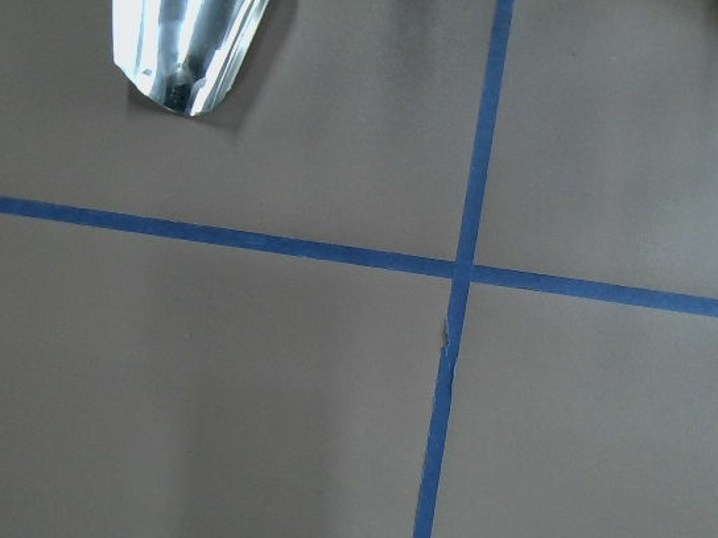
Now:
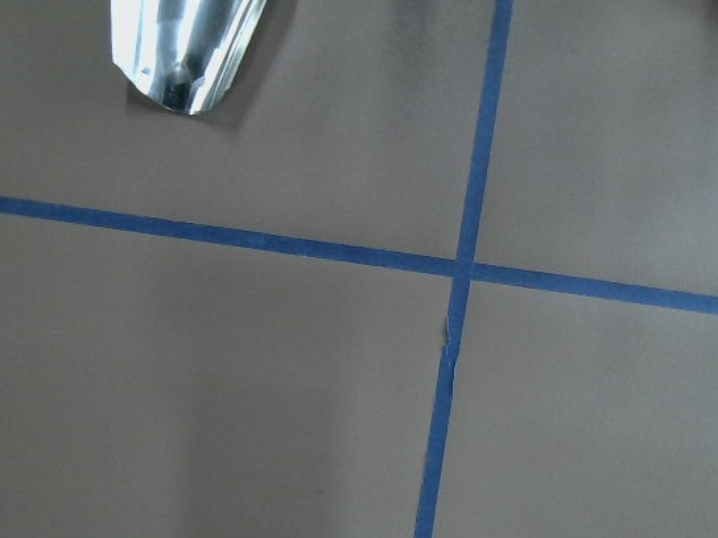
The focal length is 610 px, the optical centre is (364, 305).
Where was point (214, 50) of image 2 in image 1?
[215, 52]
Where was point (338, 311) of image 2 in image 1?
[338, 312]
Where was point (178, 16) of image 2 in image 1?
[180, 17]
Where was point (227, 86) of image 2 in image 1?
[228, 87]
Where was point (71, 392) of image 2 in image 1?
[71, 392]
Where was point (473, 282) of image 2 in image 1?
[472, 284]
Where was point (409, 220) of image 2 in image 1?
[409, 222]
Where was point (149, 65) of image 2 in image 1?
[151, 66]
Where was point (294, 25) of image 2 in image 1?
[295, 27]
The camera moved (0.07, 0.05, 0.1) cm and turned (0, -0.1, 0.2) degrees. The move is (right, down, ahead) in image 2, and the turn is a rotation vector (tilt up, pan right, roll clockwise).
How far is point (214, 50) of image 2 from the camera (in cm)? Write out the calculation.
In image 1: (215, 52)
Lens distortion: small
Without the rotation = (215, 52) rotated by (0, 0.1, -0.2) degrees = (215, 53)
Disparity in y = 53 - 50 = 3 px, too small to triangulate
Estimated depth ~ 34.1 cm
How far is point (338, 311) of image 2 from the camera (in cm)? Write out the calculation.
In image 1: (338, 312)
Lens distortion: small
Without the rotation = (338, 312) rotated by (0, 0.1, -0.2) degrees = (339, 312)
Disparity in x = 339 - 338 = 1 px, too small to triangulate
Estimated depth ~ 35.3 cm
